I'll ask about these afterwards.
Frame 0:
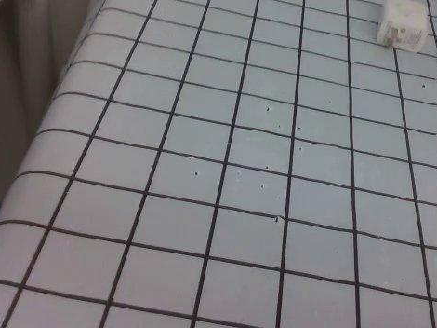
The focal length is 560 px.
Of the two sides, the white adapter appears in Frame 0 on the right.
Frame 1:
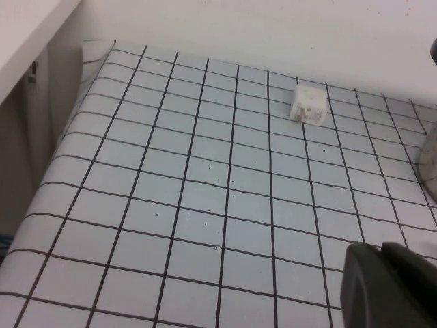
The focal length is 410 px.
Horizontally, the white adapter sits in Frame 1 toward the right.
